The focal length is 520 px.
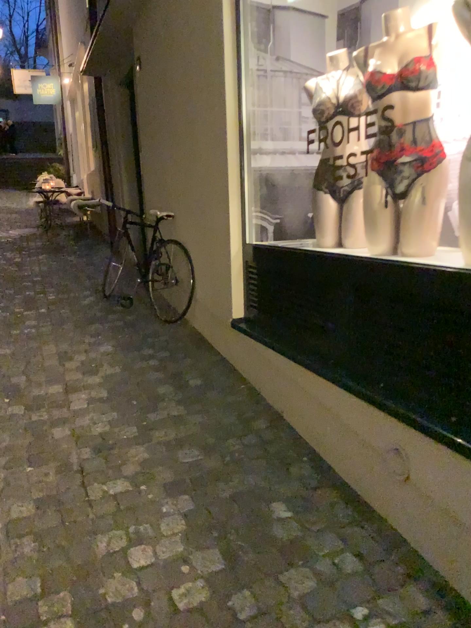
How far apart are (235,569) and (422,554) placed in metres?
0.61

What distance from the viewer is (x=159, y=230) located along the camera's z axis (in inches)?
179

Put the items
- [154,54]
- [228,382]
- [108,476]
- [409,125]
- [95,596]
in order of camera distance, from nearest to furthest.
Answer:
[95,596] → [409,125] → [108,476] → [228,382] → [154,54]

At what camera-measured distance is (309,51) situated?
304 centimetres

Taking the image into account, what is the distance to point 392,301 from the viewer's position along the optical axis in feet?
5.99

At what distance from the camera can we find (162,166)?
4.47m

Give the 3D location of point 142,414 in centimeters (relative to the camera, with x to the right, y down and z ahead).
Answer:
(-48, 56, 270)

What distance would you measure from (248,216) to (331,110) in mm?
779

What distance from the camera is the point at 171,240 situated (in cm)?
435

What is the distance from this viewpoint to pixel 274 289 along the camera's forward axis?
2.76 m

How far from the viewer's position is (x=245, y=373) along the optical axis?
3.05 metres

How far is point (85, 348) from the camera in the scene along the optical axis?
3.64 meters

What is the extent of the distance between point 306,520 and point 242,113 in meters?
2.16

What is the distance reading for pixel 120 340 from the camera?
379cm

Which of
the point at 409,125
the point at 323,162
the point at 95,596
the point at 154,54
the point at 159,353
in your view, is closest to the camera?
the point at 95,596

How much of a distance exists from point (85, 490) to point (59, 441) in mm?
441

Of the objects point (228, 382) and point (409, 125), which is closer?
point (409, 125)

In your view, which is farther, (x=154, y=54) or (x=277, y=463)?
(x=154, y=54)

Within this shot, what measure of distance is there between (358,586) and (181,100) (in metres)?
3.32

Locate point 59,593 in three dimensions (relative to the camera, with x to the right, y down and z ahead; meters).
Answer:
(-0.54, 0.88, 1.60)

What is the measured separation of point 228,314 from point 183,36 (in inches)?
77.7

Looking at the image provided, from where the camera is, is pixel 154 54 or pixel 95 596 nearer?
pixel 95 596

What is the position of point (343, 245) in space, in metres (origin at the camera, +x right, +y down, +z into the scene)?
(0.56, -0.32, 2.67)
